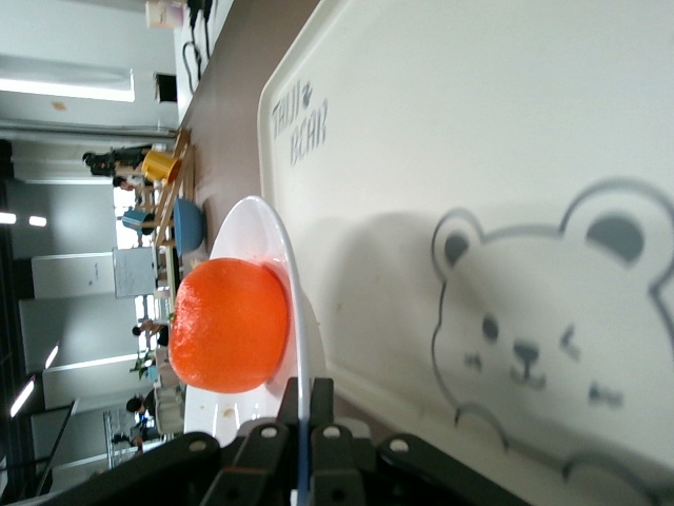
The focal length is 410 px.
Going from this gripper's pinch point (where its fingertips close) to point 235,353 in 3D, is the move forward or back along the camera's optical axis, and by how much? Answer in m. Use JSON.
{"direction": "forward", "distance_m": 0.028}

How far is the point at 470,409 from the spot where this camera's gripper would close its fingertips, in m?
0.071

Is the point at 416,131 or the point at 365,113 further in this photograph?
the point at 365,113

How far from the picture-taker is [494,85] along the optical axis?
158mm

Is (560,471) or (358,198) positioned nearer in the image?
(560,471)

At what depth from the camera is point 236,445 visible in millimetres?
119

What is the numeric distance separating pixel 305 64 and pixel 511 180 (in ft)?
0.760

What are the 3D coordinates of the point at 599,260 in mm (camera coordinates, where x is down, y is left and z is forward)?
(2, -80, 125)

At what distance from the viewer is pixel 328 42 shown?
0.288m

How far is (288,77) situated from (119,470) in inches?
13.29

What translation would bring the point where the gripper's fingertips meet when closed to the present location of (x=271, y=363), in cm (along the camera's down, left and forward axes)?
(-0.6, 2.3, 3.8)

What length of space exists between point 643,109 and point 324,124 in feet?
0.723

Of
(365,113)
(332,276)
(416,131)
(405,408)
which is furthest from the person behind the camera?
(332,276)

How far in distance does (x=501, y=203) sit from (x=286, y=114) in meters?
0.266

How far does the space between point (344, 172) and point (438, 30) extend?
11.1 cm

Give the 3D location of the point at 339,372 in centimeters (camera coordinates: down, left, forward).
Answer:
(8.8, 0.0, 30.4)

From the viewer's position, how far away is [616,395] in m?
0.122

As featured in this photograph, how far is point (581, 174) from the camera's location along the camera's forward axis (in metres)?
0.129

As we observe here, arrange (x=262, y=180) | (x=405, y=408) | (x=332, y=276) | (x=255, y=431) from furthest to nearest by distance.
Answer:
(x=262, y=180) → (x=332, y=276) → (x=405, y=408) → (x=255, y=431)

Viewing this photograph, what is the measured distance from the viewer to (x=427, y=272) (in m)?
0.202

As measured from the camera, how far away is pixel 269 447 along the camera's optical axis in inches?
4.37

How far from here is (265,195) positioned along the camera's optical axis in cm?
41.8

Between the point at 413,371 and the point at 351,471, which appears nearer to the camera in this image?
the point at 351,471

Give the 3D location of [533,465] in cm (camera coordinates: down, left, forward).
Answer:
(7.9, -7.2, 15.1)

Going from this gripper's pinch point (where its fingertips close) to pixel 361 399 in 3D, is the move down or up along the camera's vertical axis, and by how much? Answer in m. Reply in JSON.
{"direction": "down", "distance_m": 0.037}

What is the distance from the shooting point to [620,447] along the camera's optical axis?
0.122 meters

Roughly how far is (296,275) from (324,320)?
168 millimetres
